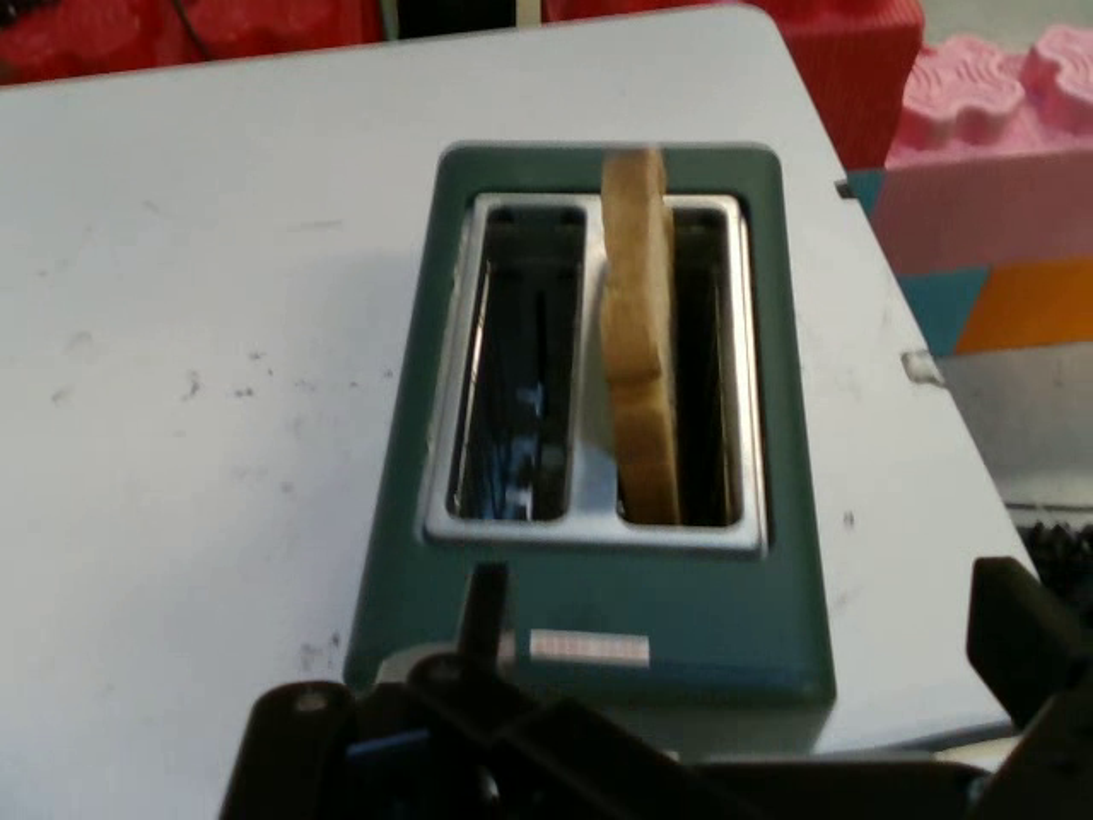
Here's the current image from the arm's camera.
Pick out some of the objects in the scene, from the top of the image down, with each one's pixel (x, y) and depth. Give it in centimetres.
- red plastic block: [69, 38]; 81.0 cm
- red plastic block: [854, 58]; 86.8 cm
- pink plastic block: [989, 161]; 97.7 cm
- orange block: [1028, 304]; 116.9 cm
- blue block: [941, 304]; 114.7 cm
- bread slice: [636, 310]; 27.3 cm
- green toaster: [501, 441]; 39.4 cm

